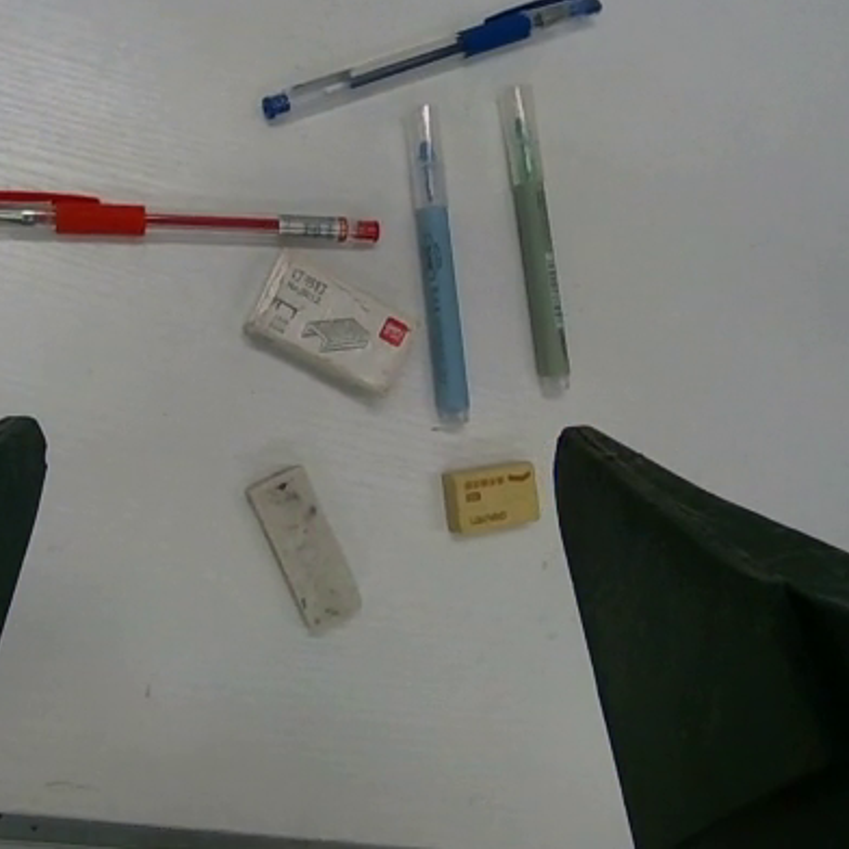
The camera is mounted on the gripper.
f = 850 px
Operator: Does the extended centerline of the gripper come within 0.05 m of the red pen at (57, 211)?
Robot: no
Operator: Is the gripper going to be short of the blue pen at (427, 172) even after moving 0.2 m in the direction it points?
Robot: no
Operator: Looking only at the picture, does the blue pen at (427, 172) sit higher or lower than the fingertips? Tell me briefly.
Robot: In the picture, the blue pen at (427, 172) appears higher than the fingertips.
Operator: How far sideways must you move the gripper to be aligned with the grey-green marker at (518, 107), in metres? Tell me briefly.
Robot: 0.081 m to the right or so.
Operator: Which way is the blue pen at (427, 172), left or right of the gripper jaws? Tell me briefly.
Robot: Right, as far as I can tell.
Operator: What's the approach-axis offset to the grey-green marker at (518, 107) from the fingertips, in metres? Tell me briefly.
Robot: Estimated 0.201 m.
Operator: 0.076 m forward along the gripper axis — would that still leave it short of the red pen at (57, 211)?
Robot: yes
